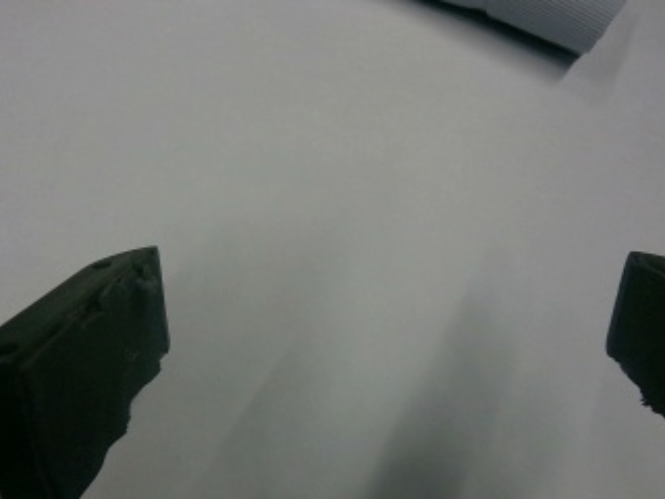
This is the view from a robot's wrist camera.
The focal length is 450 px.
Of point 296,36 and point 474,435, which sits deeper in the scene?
point 296,36

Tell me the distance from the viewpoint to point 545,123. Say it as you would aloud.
twenty centimetres

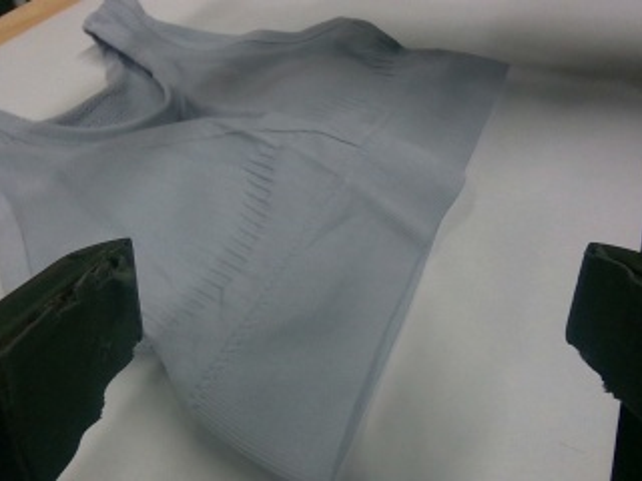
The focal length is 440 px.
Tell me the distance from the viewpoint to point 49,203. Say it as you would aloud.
twenty-one centimetres

